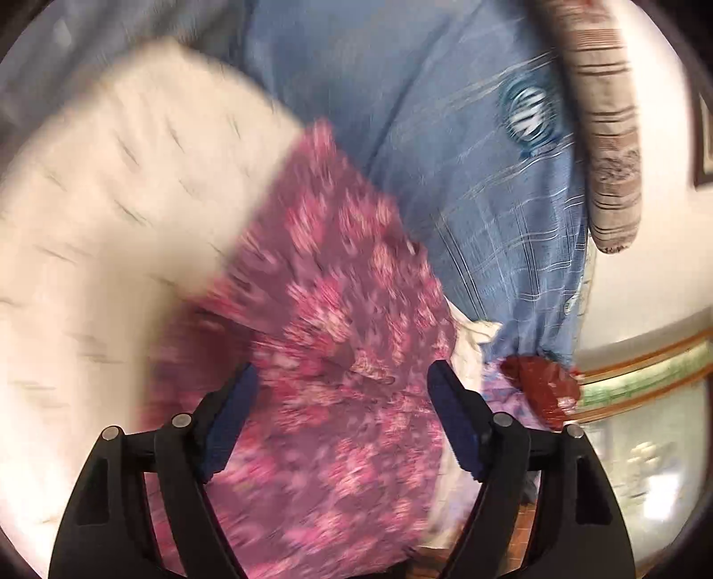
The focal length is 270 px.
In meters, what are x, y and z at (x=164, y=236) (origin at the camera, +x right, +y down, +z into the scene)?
(-0.108, -0.034, 0.138)

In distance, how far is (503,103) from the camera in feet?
0.941

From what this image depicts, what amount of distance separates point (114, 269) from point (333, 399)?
188 millimetres

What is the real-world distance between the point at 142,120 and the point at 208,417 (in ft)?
0.653

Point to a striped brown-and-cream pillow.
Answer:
(610, 133)

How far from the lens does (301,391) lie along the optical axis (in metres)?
0.188

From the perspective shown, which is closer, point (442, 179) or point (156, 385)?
point (156, 385)

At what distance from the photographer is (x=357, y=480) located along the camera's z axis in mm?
226

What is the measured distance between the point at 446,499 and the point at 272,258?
1.931ft

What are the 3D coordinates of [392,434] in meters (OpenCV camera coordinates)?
(0.058, 0.166, 0.288)

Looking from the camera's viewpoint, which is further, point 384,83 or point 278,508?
point 384,83

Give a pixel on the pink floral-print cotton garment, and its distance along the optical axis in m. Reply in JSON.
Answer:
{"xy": [329, 355], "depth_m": 0.226}

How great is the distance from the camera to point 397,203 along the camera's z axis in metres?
0.404

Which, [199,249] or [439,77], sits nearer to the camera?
[199,249]

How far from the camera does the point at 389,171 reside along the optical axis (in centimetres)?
36.4

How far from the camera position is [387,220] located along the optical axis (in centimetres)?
33.4

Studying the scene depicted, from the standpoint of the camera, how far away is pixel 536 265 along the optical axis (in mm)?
492

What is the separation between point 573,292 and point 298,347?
80.2 cm

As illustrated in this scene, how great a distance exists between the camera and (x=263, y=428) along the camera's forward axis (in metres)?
0.151
